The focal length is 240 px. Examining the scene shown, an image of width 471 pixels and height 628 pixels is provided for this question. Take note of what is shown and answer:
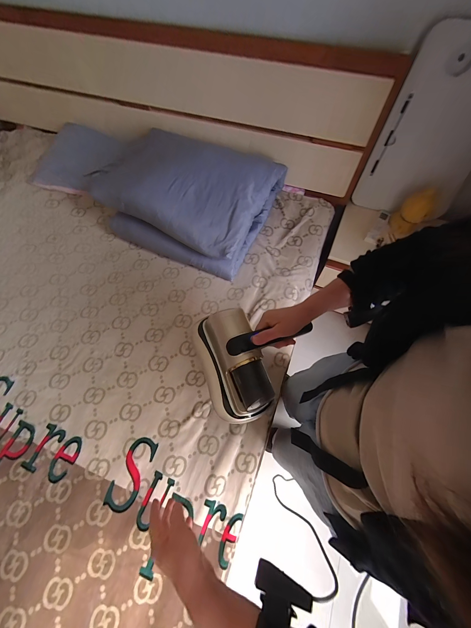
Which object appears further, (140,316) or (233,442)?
(140,316)

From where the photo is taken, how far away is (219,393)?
48.2 cm

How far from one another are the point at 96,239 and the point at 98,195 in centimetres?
27.7

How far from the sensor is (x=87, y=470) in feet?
2.618

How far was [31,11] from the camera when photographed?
4.355 feet

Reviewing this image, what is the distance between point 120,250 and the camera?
1.168 metres

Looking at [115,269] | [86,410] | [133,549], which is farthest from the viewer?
[115,269]

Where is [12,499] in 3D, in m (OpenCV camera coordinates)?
(-0.711, 0.593, 0.770)

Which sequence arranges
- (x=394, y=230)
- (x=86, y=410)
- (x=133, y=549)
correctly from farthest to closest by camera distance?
1. (x=394, y=230)
2. (x=86, y=410)
3. (x=133, y=549)

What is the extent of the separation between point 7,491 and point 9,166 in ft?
5.431

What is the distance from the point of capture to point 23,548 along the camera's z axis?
715mm

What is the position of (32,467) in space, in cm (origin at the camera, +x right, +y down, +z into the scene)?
(-68.2, 51.6, 80.8)

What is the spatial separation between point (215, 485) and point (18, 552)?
23.44 inches

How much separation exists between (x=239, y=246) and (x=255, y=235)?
25.3 centimetres

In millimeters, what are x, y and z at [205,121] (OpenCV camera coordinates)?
(-143, -928, 1165)

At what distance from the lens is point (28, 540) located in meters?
0.722

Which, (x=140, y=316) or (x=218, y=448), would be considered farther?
(x=140, y=316)

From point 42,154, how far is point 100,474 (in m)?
1.653

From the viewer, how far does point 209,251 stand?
93.5 cm

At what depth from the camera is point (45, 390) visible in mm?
911

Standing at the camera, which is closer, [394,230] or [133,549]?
[133,549]

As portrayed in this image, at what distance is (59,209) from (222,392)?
1.387 metres

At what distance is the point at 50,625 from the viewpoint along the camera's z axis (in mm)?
653
